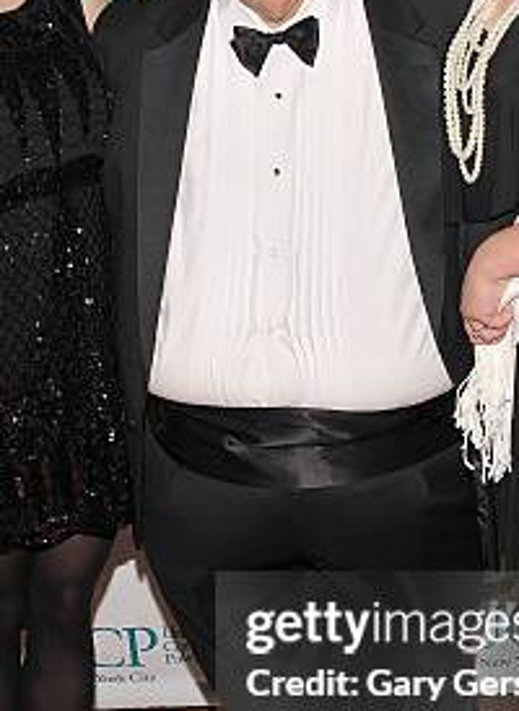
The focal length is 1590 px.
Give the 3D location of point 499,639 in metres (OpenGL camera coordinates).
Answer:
(0.54, -0.64, -3.54)

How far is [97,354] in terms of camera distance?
255 cm

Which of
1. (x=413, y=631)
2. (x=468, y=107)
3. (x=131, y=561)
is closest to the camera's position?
(x=468, y=107)

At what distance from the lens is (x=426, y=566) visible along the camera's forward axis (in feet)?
8.60

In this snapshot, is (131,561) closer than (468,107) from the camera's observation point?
No

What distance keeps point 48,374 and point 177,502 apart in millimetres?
295

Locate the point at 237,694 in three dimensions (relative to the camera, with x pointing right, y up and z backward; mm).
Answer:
(-38, -585, -2741)

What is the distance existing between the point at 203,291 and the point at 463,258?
403mm

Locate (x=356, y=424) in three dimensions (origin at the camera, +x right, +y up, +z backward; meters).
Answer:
(0.15, -0.11, -2.49)

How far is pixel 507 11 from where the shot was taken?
2.17 metres

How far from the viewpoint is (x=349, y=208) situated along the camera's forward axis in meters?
2.42

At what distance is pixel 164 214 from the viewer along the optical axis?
2472mm

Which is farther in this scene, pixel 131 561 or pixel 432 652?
pixel 131 561

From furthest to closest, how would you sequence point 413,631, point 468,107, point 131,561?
point 131,561
point 413,631
point 468,107

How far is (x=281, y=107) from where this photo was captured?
7.89 ft

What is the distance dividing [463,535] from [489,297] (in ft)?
1.98

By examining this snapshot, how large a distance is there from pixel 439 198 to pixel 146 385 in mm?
563

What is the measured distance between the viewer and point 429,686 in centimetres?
274

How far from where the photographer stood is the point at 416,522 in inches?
101

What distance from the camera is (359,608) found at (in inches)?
107

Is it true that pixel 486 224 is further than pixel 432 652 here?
No

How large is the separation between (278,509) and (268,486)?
0.04m

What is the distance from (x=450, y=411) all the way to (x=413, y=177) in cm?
41
